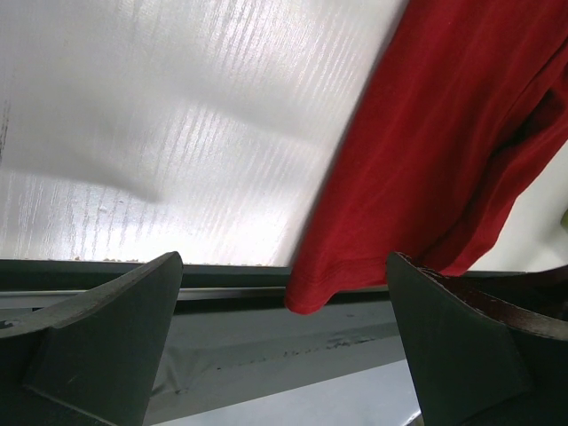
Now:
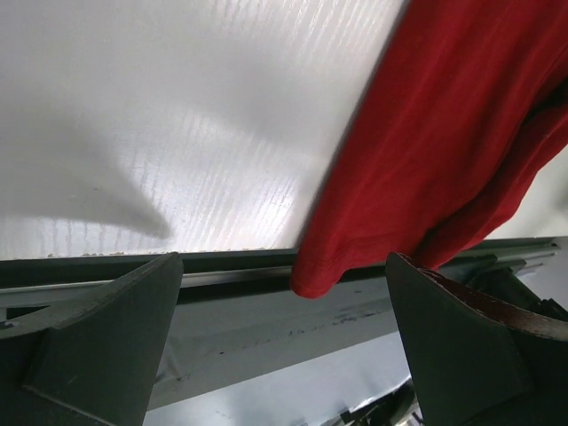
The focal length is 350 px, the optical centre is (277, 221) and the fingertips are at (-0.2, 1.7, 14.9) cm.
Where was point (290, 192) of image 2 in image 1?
[284, 213]
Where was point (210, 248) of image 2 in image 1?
[212, 262]
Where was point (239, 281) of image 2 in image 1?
[237, 298]
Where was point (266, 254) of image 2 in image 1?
[262, 273]
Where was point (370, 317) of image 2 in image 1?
[364, 343]
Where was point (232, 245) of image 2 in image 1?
[232, 260]
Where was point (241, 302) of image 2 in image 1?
[239, 318]
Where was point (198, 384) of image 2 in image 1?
[195, 401]
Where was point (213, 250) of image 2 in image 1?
[215, 264]
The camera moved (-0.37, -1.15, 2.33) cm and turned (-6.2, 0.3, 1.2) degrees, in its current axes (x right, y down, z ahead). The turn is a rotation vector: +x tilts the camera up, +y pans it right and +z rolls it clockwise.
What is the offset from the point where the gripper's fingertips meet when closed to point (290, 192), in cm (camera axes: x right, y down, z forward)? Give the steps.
Match in image 1: (284, 213)
Lens distortion: small
With the camera's turn undone = (284, 213) rotated by (6.2, -0.3, -1.2) degrees = (282, 175)
Parallax in y = 175 - 192 = -17 px
Pixels from centre = 175 - 221 = -46 px
Depth = (focal length × move down - pixels from centre × move ahead) / parallax = (350 × (-1.15) - (-46) × 2.33) / (-17) = (-402.5 - (-107.18)) / (-17) = -295.32 / (-17) = 17.4 cm
Right of the camera = (x - centre x) × depth / focal length = (290 - 277) × 17.4 / 350 = 0.6 cm
Down from the camera = (y - centre y) × depth / focal length = (192 - 221) × 17.4 / 350 = -1.4 cm
From the fingertips = (right, down, depth) - fingertips = (0.6, -1.4, 17.4) - (-0.2, 1.7, 14.9) = (0.8, -3.1, 2.5) cm
Is that point where the fingertips would close? no
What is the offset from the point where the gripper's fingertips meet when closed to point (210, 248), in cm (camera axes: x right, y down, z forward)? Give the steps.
Match in image 1: (212, 262)
Lens distortion: small
With the camera's turn undone = (212, 262) rotated by (6.2, -0.3, -1.2) degrees = (211, 225)
Parallax in y = 225 - 248 = -23 px
Pixels from centre = 225 - 221 = 4 px
Depth = (focal length × move down - pixels from centre × move ahead) / parallax = (350 × (-1.15) - 4 × 2.33) / (-23) = (-402.5 - 9.32) / (-23) = -411.82 / (-23) = 17.9 cm
Right of the camera = (x - centre x) × depth / focal length = (210 - 277) × 17.9 / 350 = -3.4 cm
Down from the camera = (y - centre y) × depth / focal length = (248 - 221) × 17.9 / 350 = 1.4 cm
From the fingertips = (right, down, depth) - fingertips = (-3.4, 1.4, 17.9) - (-0.2, 1.7, 14.9) = (-3.2, -0.3, 3.0) cm
Is that point where the fingertips would close? no
